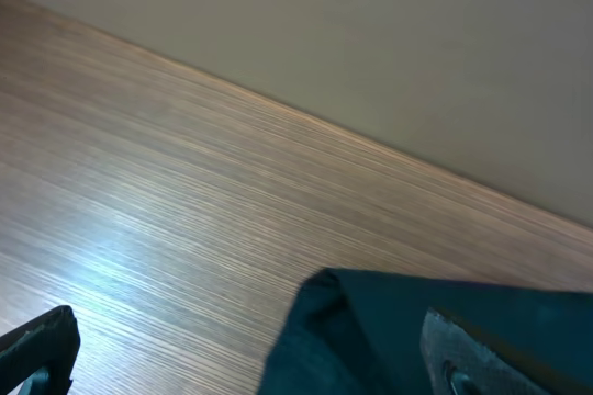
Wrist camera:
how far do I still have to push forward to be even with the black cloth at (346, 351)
9.1 cm

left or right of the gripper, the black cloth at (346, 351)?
Right

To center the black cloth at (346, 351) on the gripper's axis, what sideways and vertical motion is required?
6.1 cm to the right, 11.7 cm down

